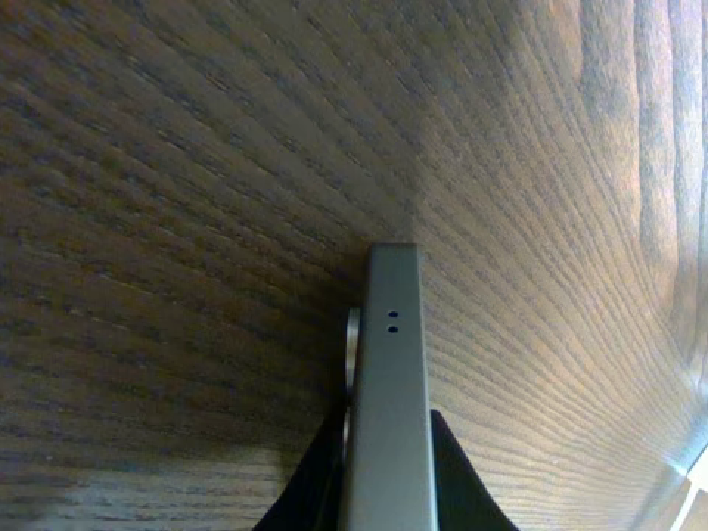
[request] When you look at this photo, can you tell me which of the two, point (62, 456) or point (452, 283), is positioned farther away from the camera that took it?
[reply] point (452, 283)
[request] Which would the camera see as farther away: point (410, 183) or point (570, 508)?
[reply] point (570, 508)
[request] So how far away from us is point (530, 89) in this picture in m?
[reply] 0.087
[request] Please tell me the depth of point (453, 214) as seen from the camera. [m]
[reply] 0.090
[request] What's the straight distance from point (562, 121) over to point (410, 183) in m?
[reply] 0.042
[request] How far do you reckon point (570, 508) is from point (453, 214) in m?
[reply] 0.239
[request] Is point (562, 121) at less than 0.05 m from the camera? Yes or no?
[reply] no
